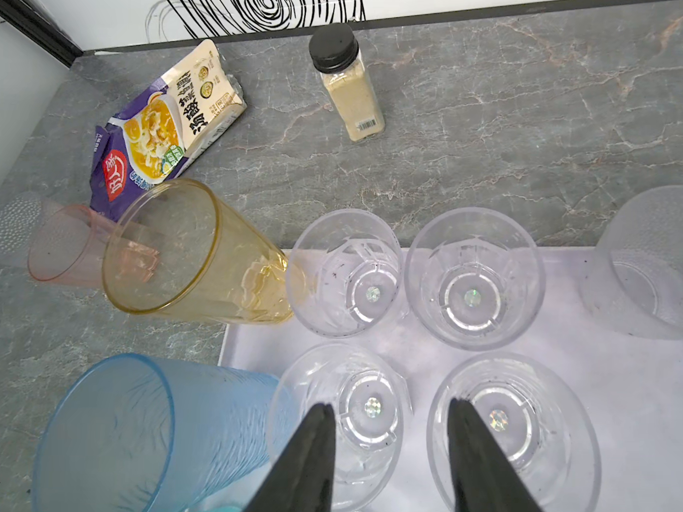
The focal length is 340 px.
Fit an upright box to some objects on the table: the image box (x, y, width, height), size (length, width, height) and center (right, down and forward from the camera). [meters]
seasoning bottle: [309, 23, 76, 119]; [0.041, 0.039, 0.106]; [0.012, -0.151, 0.321] m

